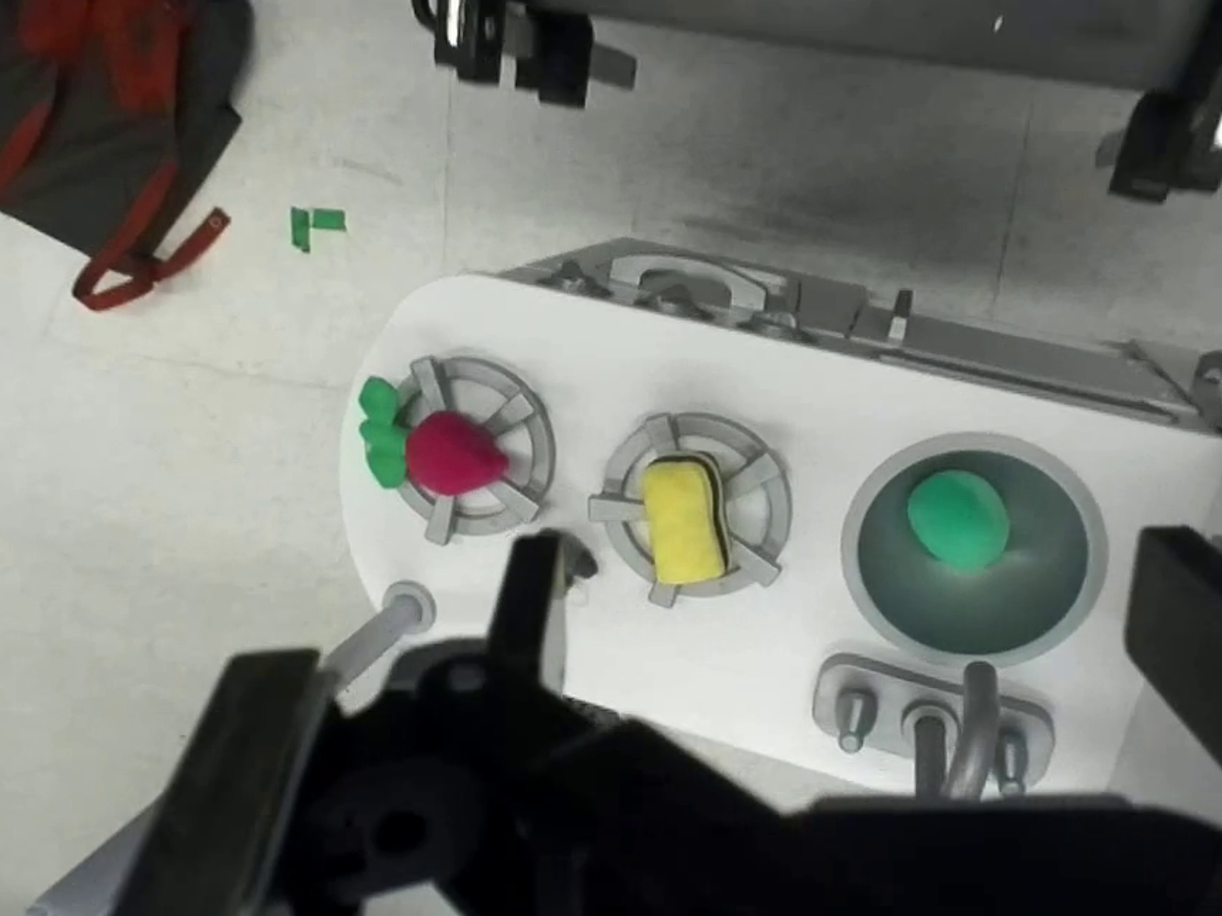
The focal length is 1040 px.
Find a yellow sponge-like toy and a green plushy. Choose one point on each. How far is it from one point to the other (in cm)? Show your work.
Yellow sponge-like toy: pixel (682, 523), depth ≈ 65.9 cm
Green plushy: pixel (957, 519), depth ≈ 67.1 cm
Offset in the image plane ≈ 17.7 cm
Depth offset = 67.1 - 65.9 = 1.2 cm
Total distance = sqrt(offset in the image plane^2 + depth offset^2) = sqrt(17.7^2 + 1.2^2) = 17.7 cm
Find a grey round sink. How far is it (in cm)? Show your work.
Pixel: (1036, 584)
Edges: (842, 545), (1105, 552)
Size in the image = sqrt((1105 - 842)^2 + (552 - 545)^2) = 263 px
Real size ≈ 16.2 cm
Depth = focal length * real size / size in the image = 1040 * 16.2 / 263 = 64.1 cm
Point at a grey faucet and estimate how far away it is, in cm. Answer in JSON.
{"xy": [974, 731], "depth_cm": 54.2}
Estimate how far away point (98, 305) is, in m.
1.360
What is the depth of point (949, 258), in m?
1.053
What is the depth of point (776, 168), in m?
1.076
